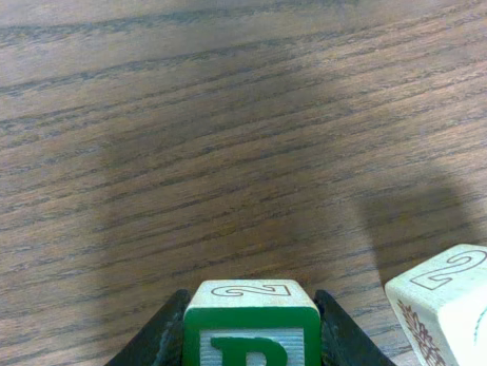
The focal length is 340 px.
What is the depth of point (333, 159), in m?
0.107
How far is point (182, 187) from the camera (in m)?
0.106
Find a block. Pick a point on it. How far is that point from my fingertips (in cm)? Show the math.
Where the fingertips would meet: pixel (242, 311), depth ≈ 9.5 cm
Block: pixel (251, 318), depth ≈ 7.1 cm
Forward = object depth − fingertip depth = 7.1 − 9.5 = -2.4 cm
Right of the fingertips ≈ 0.2 cm
Down from the fingertips ≈ -0.7 cm
Distance = √(forward² + right² + down²) = √((-2.4)² + 0.2² + (-0.7)²) = 2.5 cm
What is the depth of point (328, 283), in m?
0.104
